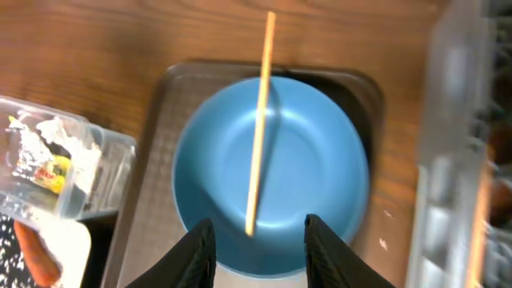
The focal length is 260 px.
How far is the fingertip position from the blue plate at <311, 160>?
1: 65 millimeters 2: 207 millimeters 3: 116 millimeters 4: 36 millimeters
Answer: 2
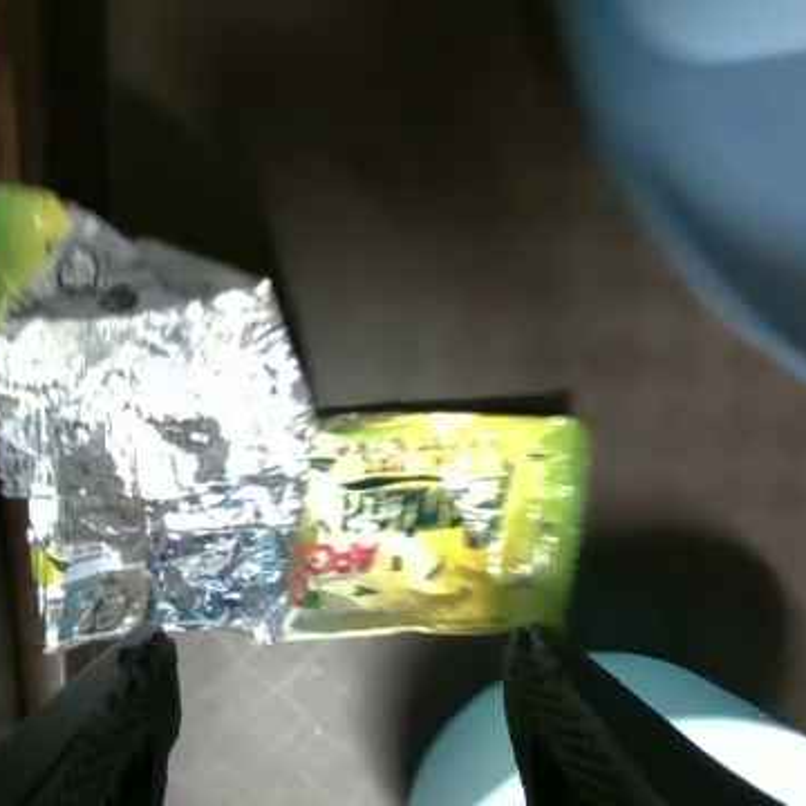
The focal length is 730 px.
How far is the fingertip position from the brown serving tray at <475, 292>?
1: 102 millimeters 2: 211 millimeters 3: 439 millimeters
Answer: 1
